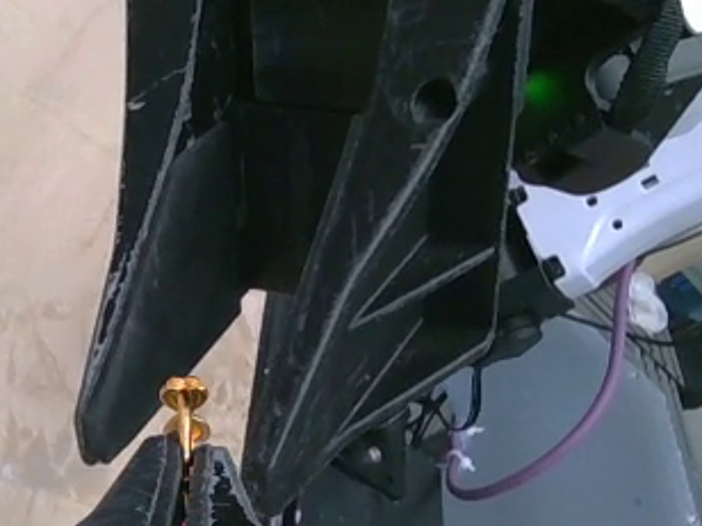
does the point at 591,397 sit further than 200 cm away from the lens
no
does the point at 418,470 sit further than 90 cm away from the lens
no
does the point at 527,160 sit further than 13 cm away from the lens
yes
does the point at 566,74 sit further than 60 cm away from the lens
no
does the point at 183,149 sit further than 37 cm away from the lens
no
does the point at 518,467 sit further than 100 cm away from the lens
no
